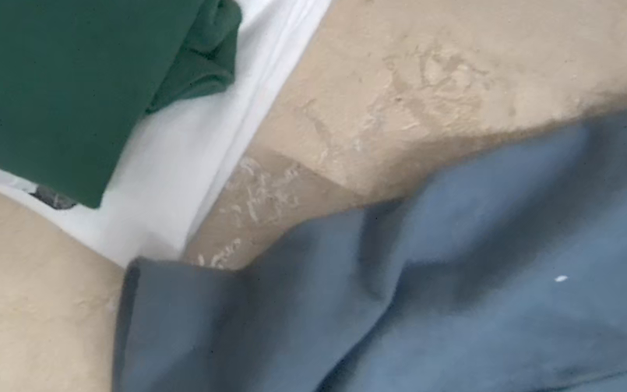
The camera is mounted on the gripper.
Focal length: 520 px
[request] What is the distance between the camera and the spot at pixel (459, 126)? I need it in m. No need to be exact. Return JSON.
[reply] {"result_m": 0.22}
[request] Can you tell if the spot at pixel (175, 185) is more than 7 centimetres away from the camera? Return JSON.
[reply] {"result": true}
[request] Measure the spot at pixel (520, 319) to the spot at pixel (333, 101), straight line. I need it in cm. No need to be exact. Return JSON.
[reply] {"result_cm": 10}
